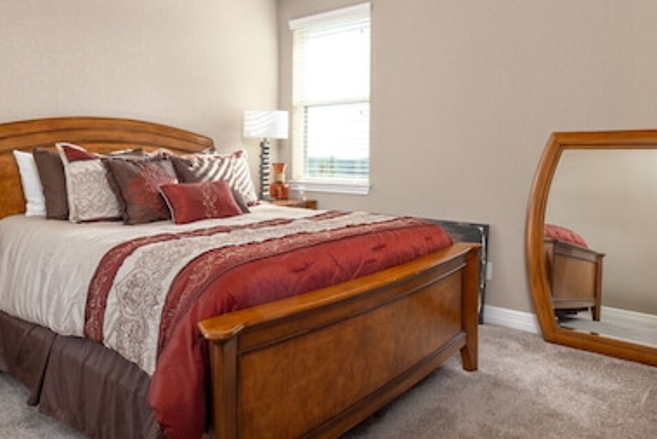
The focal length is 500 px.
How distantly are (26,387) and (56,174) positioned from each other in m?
1.14

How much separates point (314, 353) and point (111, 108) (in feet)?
8.70

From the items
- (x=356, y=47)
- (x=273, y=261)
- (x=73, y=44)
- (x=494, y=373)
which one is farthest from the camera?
(x=356, y=47)

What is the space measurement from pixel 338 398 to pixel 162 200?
1556 millimetres

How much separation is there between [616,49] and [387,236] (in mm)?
1942

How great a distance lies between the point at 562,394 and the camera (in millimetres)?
2526

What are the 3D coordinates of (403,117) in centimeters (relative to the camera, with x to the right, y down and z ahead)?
(60, -82, 388)

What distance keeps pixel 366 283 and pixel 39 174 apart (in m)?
2.17

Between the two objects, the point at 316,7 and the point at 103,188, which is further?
the point at 316,7

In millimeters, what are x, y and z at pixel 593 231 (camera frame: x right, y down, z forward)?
(1619, 64, 3028)

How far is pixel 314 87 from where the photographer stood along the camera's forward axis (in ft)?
14.8

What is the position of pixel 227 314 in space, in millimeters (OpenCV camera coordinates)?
(-310, 287, 1588)

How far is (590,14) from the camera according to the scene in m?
2.97

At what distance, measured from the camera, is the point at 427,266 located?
2.31 meters

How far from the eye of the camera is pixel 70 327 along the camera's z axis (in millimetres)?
2131

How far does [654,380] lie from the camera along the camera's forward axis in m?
2.68

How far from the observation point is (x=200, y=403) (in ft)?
4.99

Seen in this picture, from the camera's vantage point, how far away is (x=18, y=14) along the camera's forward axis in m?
3.03

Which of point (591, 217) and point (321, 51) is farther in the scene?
point (321, 51)

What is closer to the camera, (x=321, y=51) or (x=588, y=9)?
(x=588, y=9)

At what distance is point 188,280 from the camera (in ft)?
5.57

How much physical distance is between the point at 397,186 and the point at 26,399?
2.72 meters

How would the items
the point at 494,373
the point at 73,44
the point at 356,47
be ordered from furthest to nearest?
the point at 356,47, the point at 73,44, the point at 494,373
